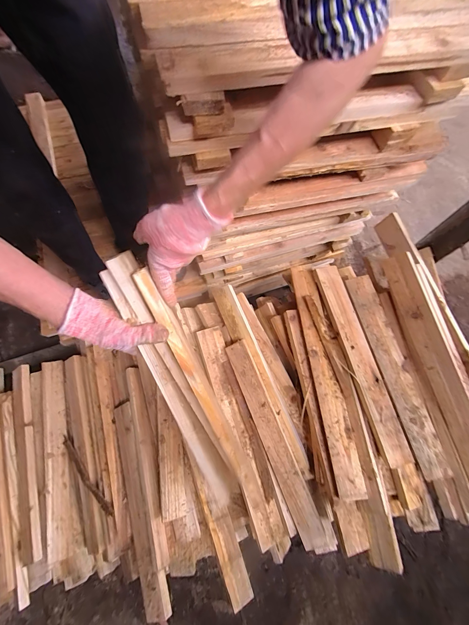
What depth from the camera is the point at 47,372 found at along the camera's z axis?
781 mm

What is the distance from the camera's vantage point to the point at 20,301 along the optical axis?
12.75 inches

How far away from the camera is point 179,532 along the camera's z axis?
60.6 cm

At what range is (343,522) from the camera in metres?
0.524

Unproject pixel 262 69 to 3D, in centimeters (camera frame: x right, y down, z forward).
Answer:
(3.5, -30.4, 33.6)

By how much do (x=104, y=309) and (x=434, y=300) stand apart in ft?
2.072

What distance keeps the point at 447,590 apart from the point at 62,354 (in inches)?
63.52

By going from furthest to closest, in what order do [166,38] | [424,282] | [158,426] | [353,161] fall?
[158,426] → [424,282] → [353,161] → [166,38]

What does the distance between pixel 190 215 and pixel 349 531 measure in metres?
0.637

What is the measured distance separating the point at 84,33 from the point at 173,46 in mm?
135

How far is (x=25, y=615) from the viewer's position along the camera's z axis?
87.4 cm

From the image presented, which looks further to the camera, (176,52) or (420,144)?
(420,144)

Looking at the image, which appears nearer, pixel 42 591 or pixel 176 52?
pixel 176 52

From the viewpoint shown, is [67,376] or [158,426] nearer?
[158,426]

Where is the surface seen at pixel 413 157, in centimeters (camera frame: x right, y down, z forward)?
(35.7, -31.0, 53.6)

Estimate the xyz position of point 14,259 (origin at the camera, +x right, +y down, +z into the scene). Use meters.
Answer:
(-0.262, -0.063, 0.320)

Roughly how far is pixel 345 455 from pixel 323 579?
2.479 feet

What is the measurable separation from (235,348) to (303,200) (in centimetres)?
36.4

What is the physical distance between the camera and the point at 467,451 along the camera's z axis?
527 mm

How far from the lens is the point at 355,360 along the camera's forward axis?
0.580 metres

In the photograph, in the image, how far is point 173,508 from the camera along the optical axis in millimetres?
586

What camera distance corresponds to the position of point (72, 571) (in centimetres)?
68.3

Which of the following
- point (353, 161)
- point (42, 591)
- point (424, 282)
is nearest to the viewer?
point (353, 161)
